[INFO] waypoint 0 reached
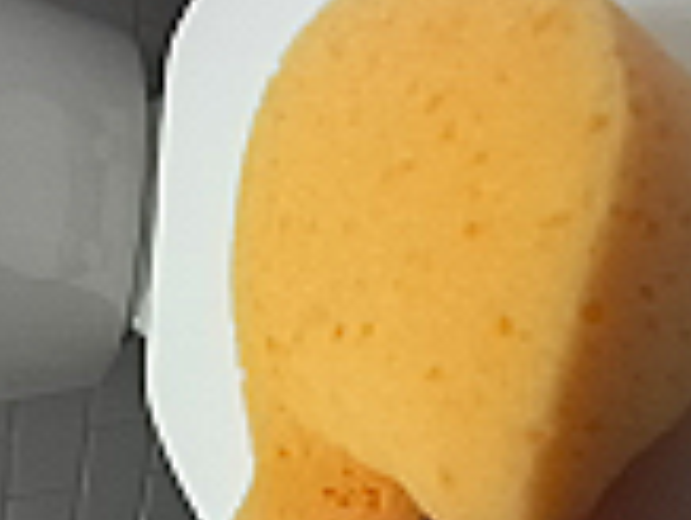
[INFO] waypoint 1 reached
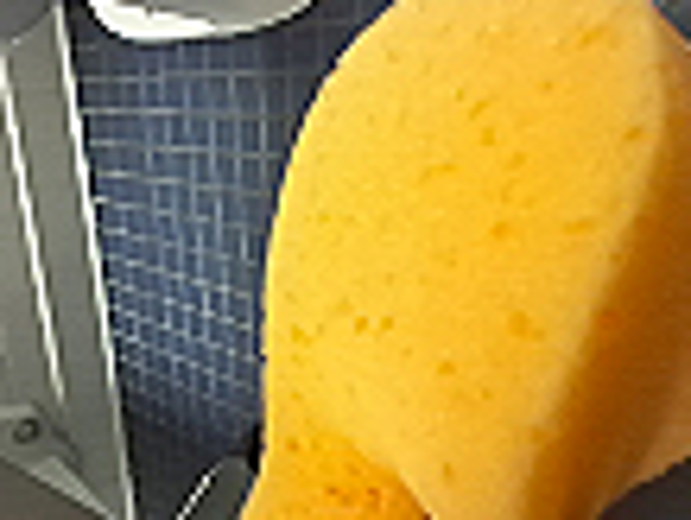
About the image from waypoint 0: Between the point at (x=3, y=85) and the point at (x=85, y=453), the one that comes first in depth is the point at (x=3, y=85).
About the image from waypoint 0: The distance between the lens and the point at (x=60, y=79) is 379 mm.
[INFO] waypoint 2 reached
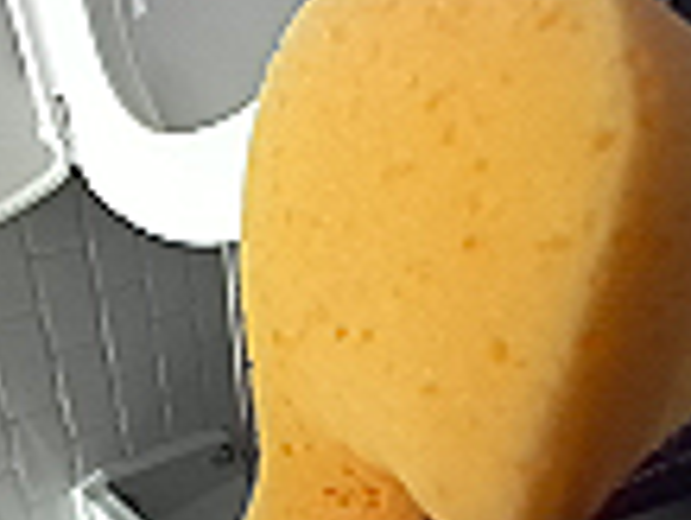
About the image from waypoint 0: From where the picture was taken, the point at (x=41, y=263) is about 385 mm away.
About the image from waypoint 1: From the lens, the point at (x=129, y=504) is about 1275 mm away.
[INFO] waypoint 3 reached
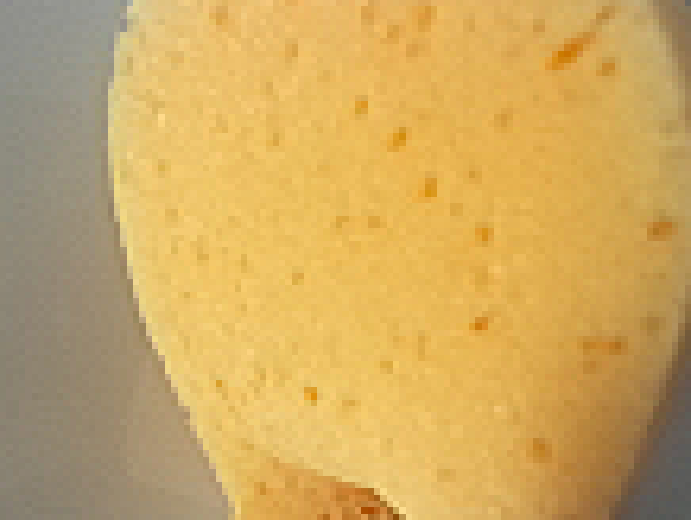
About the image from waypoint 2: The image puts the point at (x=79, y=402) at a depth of 927 mm.
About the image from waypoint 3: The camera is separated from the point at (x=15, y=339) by 155 mm.
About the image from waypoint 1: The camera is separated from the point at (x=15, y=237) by 1025 mm.
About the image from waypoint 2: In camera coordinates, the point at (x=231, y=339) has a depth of 1119 mm.
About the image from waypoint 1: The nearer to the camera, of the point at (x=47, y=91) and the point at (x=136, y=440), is the point at (x=47, y=91).
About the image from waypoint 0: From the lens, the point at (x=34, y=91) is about 374 mm away.
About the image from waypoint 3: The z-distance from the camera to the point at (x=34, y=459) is 171 mm.
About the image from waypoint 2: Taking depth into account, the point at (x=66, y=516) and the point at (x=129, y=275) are 417 mm apart.
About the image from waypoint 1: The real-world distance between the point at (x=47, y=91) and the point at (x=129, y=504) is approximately 884 mm.
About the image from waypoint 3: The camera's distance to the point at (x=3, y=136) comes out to 147 mm.
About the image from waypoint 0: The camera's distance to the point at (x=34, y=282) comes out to 384 mm.
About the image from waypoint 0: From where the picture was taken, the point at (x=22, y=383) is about 390 mm away.
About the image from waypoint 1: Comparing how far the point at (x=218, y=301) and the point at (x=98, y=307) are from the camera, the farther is the point at (x=98, y=307).
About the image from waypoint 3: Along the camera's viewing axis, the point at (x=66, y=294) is 146 mm out.
